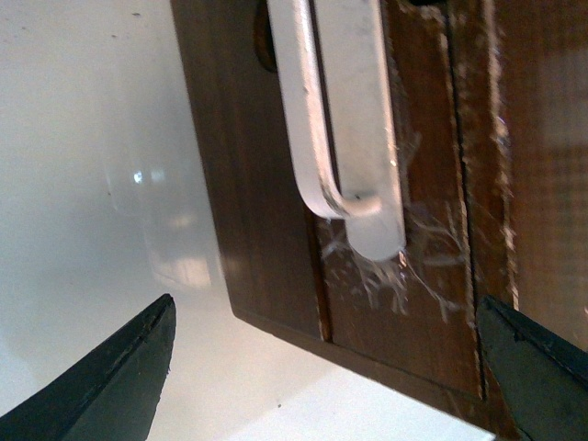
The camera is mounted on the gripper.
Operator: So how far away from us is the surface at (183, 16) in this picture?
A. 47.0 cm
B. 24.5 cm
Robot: B
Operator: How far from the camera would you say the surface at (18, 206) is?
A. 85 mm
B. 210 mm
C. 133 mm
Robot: B
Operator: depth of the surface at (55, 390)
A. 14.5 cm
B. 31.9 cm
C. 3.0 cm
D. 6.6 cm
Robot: D
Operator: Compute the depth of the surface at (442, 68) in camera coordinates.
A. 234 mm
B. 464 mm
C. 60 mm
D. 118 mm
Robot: D
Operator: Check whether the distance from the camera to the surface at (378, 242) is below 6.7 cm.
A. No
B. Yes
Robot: A
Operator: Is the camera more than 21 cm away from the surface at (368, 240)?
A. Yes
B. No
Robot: B
